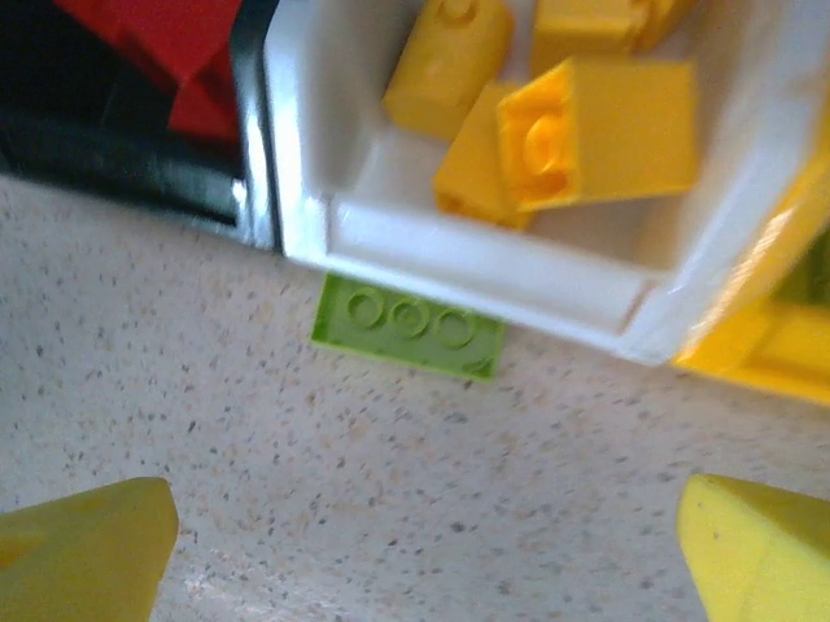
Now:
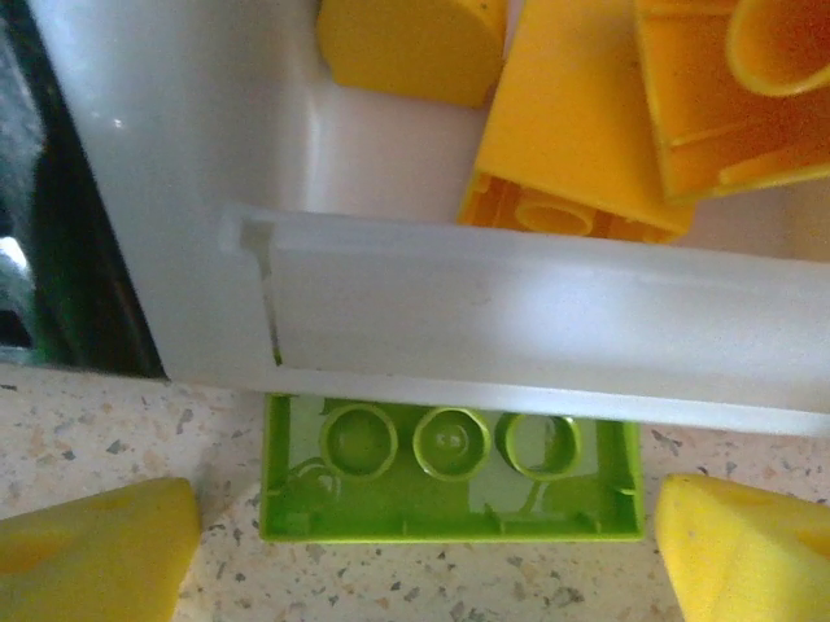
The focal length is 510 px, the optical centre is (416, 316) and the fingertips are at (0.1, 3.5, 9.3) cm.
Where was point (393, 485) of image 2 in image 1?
[376, 334]
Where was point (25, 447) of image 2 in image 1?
[210, 288]
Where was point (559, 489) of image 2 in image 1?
[460, 355]
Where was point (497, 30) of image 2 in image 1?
[463, 114]
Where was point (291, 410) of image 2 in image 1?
[335, 288]
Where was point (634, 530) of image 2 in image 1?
[489, 378]
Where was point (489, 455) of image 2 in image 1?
[429, 332]
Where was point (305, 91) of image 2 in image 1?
[374, 131]
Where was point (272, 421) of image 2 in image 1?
[325, 289]
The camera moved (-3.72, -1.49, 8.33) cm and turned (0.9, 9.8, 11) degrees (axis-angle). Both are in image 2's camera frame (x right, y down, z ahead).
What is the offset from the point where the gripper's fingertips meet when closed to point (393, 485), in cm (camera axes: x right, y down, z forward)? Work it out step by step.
Match in image 1: (376, 334)
Lens distortion: small
With the camera's turn undone = (376, 334) rotated by (-0.9, -9.8, -11) degrees = (292, 359)
Parallax in y = 359 - 485 = -126 px
Pixels from centre = 359 - 316 = 43 px
Depth = (focal length · move down - pixels from centre · move ahead) / parallax = (510 · (-1.49) - 43 · 8.33) / (-126) = (-759.9 - 358.19) / (-126) = -1118.09 / (-126) = 8.9 cm
Right of the camera = (x - centre x) · depth / focal length = (393 - 416) · 8.9 / 510 = -0.4 cm
Down from the camera = (y - centre y) · depth / focal length = (485 - 316) · 8.9 / 510 = 2.9 cm
Offset = (right, down, depth) - fingertips = (-0.4, 2.9, 8.9) - (0.1, 3.5, 9.3) = (-0.5, -0.6, -0.4) cm
Would the fingertips close on that exact spot? yes
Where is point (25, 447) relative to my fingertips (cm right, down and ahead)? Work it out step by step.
Match in image 1: (210, 288)
Lens distortion: small
With the camera's turn undone = (210, 288) rotated by (-0.9, -9.8, -11) degrees = (99, 346)
Parallax in y = 346 - 447 = -101 px
Pixels from centre = 346 - 316 = 30 px
Depth = (focal length · move down - pixels from centre · move ahead) / parallax = (510 · (-1.49) - 30 · 8.33) / (-101) = (-759.9 - 249.9) / (-101) = -1009.8 / (-101) = 10.0 cm
Right of the camera = (x - centre x) · depth / focal length = (25 - 416) · 10.0 / 510 = -7.7 cm
Down from the camera = (y - centre y) · depth / focal length = (447 - 316) · 10.0 / 510 = 2.6 cm
Offset = (right, down, depth) - fingertips = (-7.7, 2.6, 10.0) - (0.1, 3.5, 9.3) = (-7.8, -0.9, 0.7) cm
Would the fingertips close on that exact spot? no
